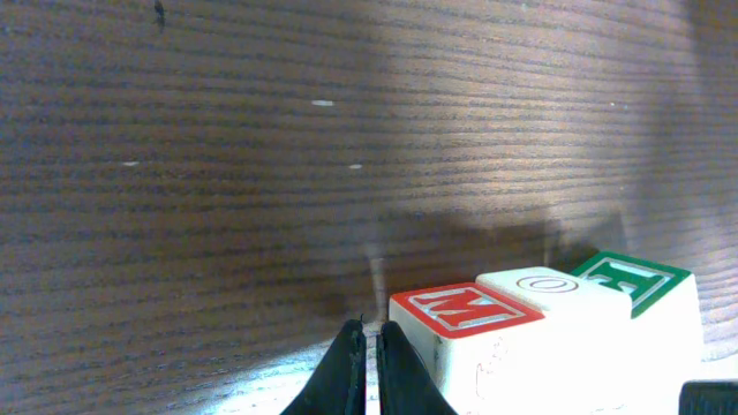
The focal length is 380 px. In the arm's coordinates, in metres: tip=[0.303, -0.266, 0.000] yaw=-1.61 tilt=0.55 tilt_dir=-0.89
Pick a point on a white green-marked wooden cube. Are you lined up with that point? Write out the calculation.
White green-marked wooden cube: at (660, 286)
Where the gripper would land: (353, 326)
Gap right in the image ≈ 0.087 m
Gap up in the image ≈ 0.008 m
Image right, in the arm's axes = (cos(yaw), sin(yaw)) = (cos(-1.61), sin(-1.61)) = (-0.039, -0.999)
Image up, in the arm's axes = (-sin(yaw), cos(yaw)) = (0.999, -0.039)
Move = gap right × image right + gap up × image up = 0.087 × (-0.039, -0.999) + 0.008 × (0.999, -0.039) = (0.005, -0.087) m
New position = tip + move = (0.303, -0.266) + (0.005, -0.087) = (0.308, -0.353) m
Length of the move = √(0.005² + (-0.087)²) = 0.087 m
Lined up (within 0.02 m)? 0.087 ≥ 0.02, so no
